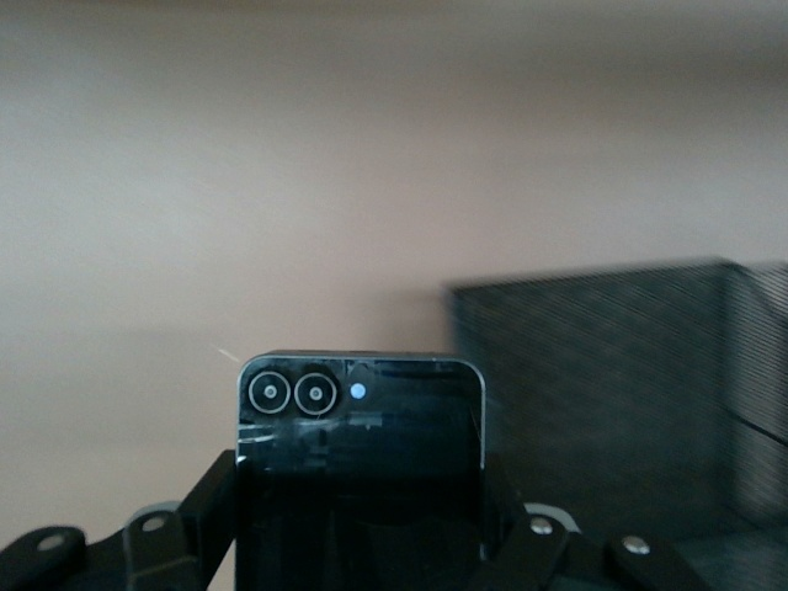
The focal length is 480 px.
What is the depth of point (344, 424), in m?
0.145
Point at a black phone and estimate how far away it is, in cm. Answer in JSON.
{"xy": [360, 456], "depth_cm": 14.4}
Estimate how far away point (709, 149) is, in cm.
38.6
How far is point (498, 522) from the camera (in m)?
0.121
